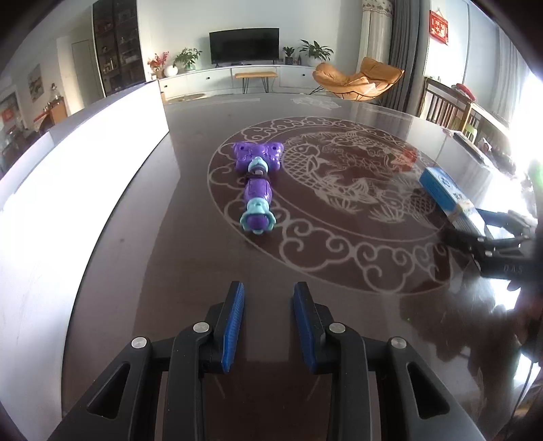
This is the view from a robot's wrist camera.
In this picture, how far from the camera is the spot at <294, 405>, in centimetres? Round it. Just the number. 8
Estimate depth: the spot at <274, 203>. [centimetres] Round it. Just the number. 17
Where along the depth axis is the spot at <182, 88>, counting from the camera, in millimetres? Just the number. 2292
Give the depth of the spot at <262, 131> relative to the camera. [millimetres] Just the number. 263
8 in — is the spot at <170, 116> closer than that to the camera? no
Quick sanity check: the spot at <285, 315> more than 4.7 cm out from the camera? yes
